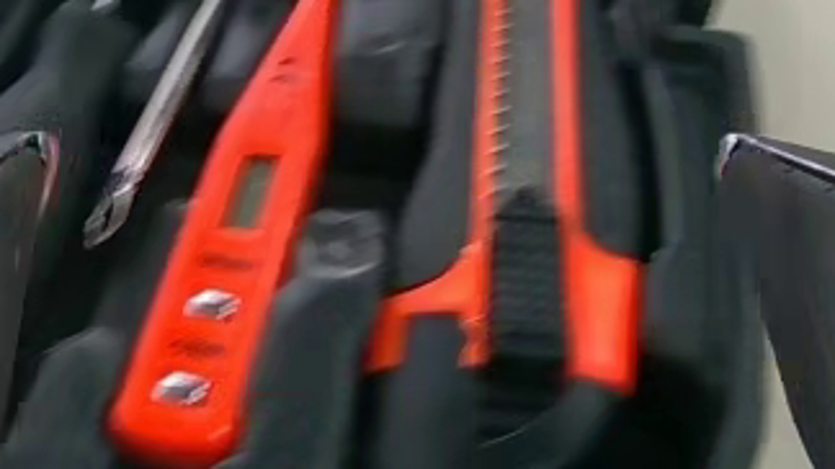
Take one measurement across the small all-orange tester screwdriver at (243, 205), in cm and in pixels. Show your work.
Physical size ≈ 1.8 cm
Endpoints: (197, 188), (299, 225)
Size in the image = sqrt((299 - 197)^2 + (225 - 188)^2) = 109 px
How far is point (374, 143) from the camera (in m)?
0.174
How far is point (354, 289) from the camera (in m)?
0.151
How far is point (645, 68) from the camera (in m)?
0.170
